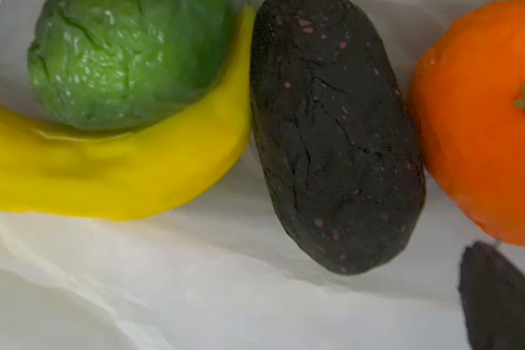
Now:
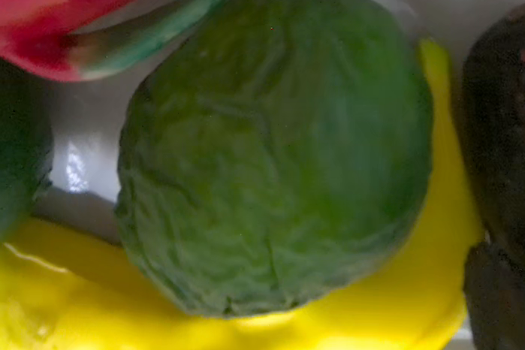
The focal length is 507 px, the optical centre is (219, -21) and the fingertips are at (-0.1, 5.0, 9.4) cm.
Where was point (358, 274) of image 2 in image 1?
[177, 102]
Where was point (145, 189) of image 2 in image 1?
[59, 28]
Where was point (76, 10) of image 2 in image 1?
out of view
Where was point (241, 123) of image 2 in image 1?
out of view
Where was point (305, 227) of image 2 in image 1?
[149, 55]
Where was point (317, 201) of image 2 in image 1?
[161, 45]
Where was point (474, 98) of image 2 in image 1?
[258, 23]
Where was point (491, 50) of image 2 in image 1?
out of view
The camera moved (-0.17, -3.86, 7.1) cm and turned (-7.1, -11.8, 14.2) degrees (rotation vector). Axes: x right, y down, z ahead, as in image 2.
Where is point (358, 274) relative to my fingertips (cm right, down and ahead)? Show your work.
In image 1: (177, 102)
Lens distortion: small
Without the rotation = (177, 102) rotated by (7.1, 11.8, -14.2) degrees = (304, 32)
Disparity in y = 32 − 274 = -242 px
Pixels from centre = 32 − (-21) = 53 px
Depth = (focal length × move down − pixels from centre × move ahead) ÷ disparity = (507 × (-3.86) − 53 × 7.1) ÷ (-242) = (-1957.02 − 376.3) ÷ (-242) = -2333.32 ÷ (-242) = 9.6 cm
Right of the camera ≈ 2.7 cm
Down from the camera ≈ 5.3 cm
Offset = (right, down, depth) − fingertips = (2.7, 5.3, 9.6) − (-0.1, 5.0, 9.4) = (2.8, 0.3, 0.2) cm
Would closing now pinch that exact spot? maybe
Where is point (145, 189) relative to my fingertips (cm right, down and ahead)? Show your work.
In image 1: (59, 28)
Lens distortion: small
Without the rotation = (59, 28) rotated by (7.1, 11.8, -14.2) degrees = (176, -12)
Disparity in y = -12 − 189 = -201 px
Pixels from centre = -12 − (-21) = 9 px
Depth = (focal length × move down − pixels from centre × move ahead) ÷ disparity = (507 × (-3.86) − 9 × 7.1) ÷ (-201) = (-1957.02 − 63.9) ÷ (-201) = -2020.92 ÷ (-201) = 10.1 cm
Right of the camera ≈ -1.5 cm
Down from the camera ≈ 3.9 cm
Offset = (right, down, depth) − fingertips = (-1.5, 3.9, 10.1) − (-0.1, 5.0, 9.4) = (-1.4, -1.1, 0.7) cm
Would closing now pinch that exact spot? maybe
